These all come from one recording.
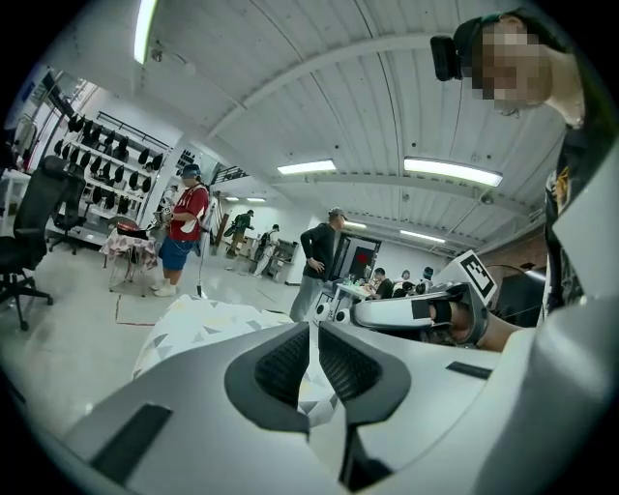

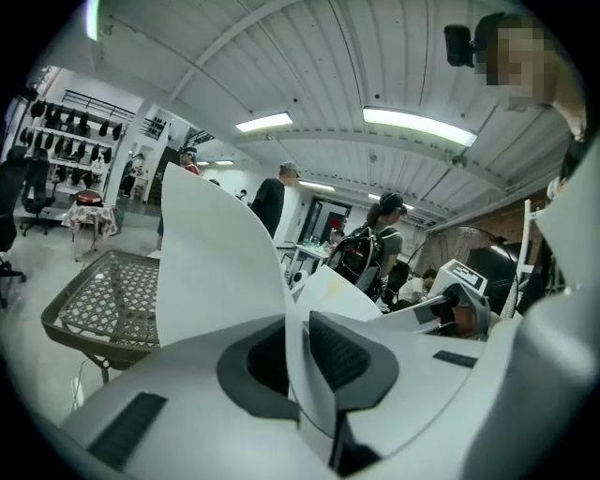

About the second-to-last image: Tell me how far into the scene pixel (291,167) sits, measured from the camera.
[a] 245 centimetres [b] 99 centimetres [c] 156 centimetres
a
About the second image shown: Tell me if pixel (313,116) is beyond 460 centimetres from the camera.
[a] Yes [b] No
b
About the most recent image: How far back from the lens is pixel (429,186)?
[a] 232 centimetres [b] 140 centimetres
a
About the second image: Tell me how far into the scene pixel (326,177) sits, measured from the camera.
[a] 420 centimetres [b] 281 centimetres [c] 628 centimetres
a
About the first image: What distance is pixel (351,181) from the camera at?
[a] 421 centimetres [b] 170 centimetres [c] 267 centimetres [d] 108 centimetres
c
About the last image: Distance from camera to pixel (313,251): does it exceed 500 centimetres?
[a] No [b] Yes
a
